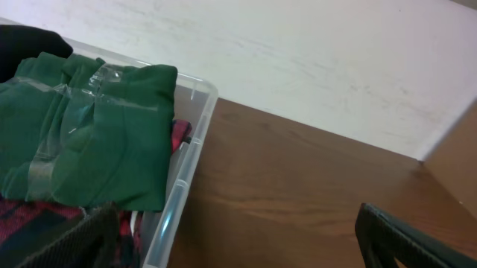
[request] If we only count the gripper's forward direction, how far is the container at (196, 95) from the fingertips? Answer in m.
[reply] The container at (196, 95): 0.227 metres.
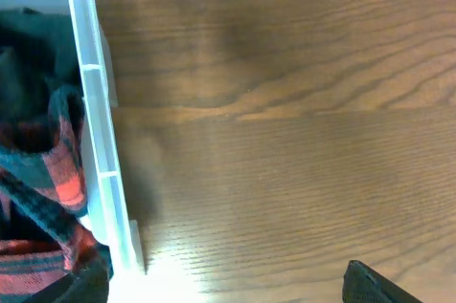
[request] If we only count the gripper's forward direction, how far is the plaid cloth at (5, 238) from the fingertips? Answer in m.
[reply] The plaid cloth at (5, 238): 0.074 metres.
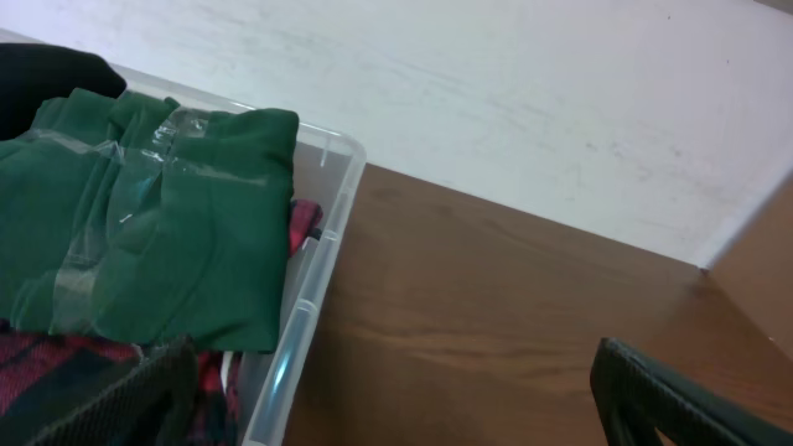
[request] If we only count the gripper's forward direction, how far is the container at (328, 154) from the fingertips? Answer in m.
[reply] The container at (328, 154): 0.228 metres.
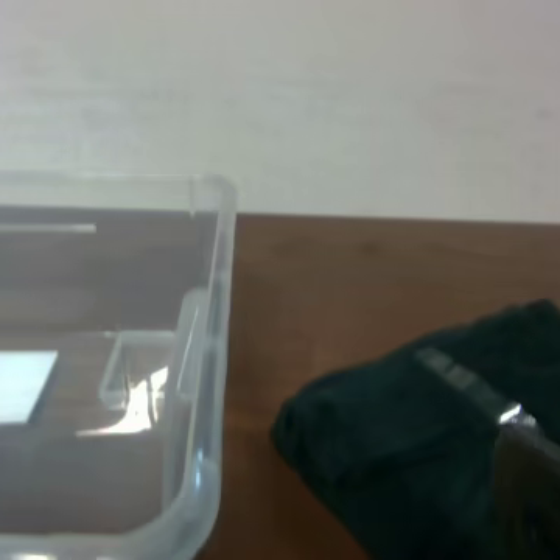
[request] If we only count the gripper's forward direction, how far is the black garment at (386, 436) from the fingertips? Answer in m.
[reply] The black garment at (386, 436): 0.117 metres.
